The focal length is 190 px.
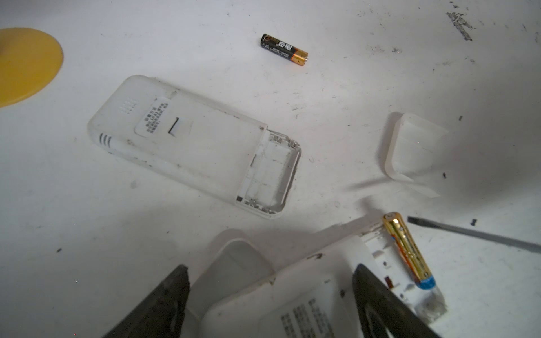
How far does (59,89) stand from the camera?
5.50 inches

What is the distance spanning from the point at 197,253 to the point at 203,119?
7.7 centimetres

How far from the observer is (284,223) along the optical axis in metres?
0.12

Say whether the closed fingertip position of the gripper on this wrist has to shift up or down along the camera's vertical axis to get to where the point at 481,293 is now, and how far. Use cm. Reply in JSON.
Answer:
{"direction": "down", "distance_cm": 2.4}

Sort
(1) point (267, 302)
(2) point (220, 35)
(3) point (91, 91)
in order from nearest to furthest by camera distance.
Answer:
(1) point (267, 302) < (3) point (91, 91) < (2) point (220, 35)

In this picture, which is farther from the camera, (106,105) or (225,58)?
(225,58)

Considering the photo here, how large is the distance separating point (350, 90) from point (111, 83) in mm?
193

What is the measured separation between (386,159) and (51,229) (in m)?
0.22

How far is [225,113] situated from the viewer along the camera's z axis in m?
0.13

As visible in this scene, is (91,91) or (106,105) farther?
(91,91)

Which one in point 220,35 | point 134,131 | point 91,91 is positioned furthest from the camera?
point 220,35

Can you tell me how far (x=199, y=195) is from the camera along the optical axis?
12.2cm

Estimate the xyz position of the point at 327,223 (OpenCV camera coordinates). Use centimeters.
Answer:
(3.8, 3.6, 12.3)

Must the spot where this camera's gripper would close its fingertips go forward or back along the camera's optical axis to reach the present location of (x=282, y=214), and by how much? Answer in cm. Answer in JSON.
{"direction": "forward", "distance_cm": 2.9}

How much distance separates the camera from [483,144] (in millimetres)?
159

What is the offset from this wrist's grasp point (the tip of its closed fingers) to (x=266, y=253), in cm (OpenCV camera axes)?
(-0.1, -0.1, 2.0)

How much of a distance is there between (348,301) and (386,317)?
0.093ft

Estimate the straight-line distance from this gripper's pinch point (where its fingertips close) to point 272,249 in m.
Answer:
0.02

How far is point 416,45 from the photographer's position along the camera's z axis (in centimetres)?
19.8

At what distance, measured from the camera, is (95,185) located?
11.8 centimetres

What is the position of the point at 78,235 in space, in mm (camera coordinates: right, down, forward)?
(-109, 38, 108)

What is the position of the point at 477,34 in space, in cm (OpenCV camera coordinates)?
(23.7, -13.9, 21.6)

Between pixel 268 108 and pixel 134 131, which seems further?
pixel 268 108

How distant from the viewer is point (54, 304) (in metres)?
0.10

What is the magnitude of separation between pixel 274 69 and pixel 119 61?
127 mm

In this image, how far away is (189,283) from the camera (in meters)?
0.10

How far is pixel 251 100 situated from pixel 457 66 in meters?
0.21
